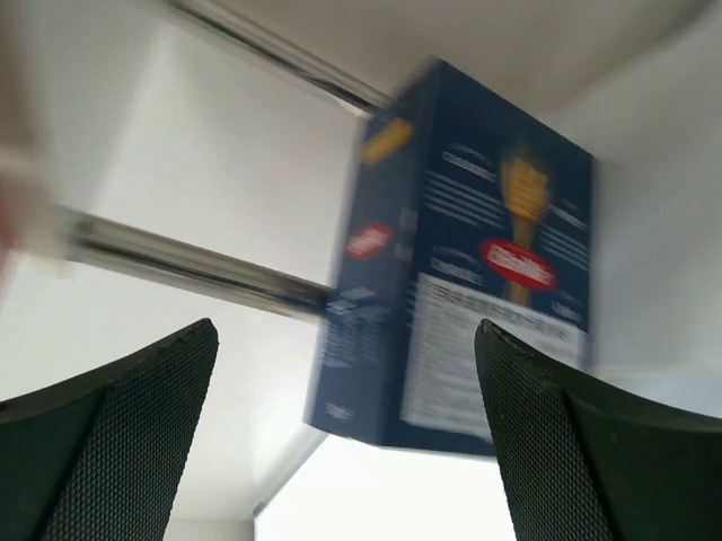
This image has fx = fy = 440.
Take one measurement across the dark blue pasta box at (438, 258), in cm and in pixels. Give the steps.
Real span ≈ 14.4 cm
Endpoints: (345, 240), (588, 289)
Apparent span = √((588 − 345)² + (289 − 240)²) = 248 px
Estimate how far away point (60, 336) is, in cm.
43.8
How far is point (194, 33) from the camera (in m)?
0.279
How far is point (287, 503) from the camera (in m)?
0.674
